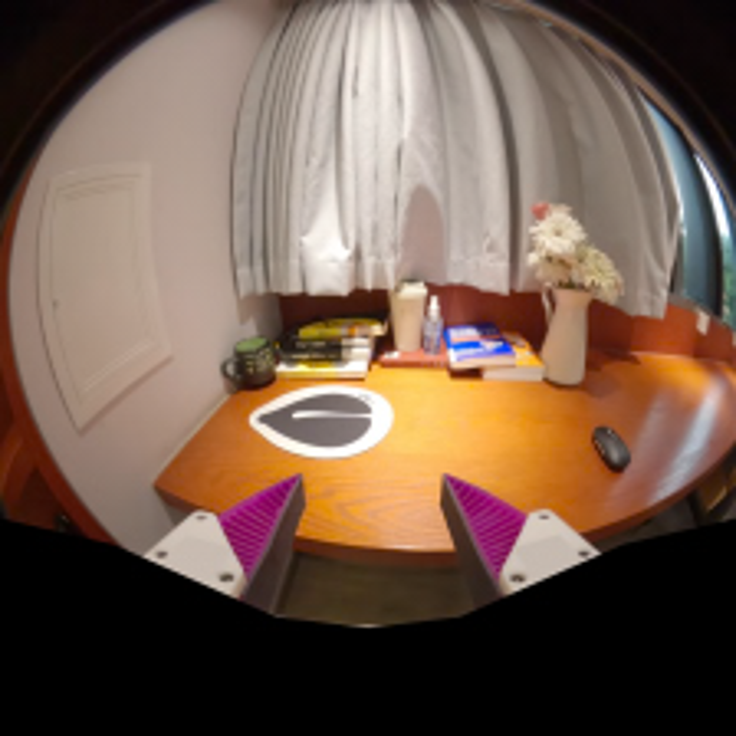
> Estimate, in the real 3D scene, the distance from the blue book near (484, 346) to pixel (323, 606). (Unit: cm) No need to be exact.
About 110 centimetres.
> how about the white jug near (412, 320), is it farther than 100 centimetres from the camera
No.
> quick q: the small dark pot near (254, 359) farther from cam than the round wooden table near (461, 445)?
Yes.
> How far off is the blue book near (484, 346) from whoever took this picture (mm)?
About 614 millimetres.
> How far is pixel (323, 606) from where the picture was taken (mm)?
About 814 millimetres.
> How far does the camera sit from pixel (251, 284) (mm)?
About 624 millimetres.
